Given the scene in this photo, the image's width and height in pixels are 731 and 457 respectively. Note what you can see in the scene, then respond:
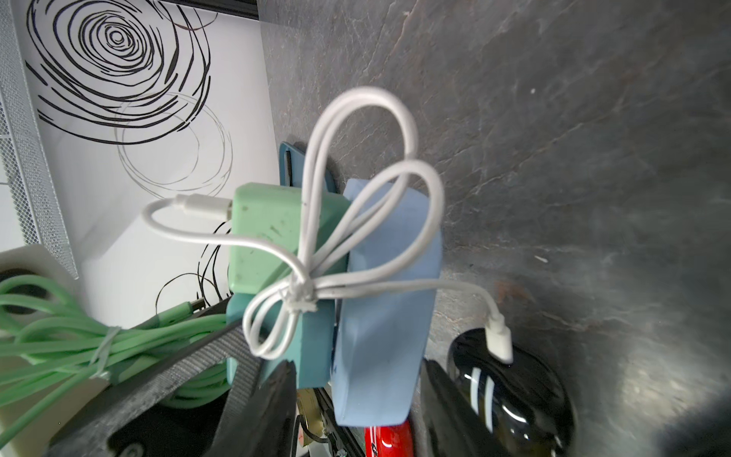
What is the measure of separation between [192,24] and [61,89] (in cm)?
24.7

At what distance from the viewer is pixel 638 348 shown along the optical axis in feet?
0.317

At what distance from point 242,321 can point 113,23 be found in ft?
2.114

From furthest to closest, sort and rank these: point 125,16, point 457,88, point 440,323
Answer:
point 125,16 > point 440,323 > point 457,88

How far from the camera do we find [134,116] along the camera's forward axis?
0.476 meters

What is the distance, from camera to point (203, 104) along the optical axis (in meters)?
0.525

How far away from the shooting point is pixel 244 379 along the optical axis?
105 mm

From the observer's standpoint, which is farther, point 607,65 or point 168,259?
point 168,259

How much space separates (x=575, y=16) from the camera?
98 mm

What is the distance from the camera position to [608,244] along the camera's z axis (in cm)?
10.0

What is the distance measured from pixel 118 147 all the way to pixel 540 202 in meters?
0.641

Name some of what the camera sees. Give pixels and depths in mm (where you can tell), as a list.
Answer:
- black shaver [525,395]: 113 mm
- white cable [372,91]
- blue power strip [387,316]

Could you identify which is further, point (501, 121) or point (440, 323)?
point (440, 323)

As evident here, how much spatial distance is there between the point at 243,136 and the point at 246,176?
0.263 feet

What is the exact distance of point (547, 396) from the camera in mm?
112

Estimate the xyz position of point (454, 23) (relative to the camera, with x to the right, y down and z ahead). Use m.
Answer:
(0.054, -0.106, 0.143)

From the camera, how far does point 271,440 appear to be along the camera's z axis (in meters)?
0.067

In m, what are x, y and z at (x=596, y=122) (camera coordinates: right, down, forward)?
(0.092, -0.037, 0.098)
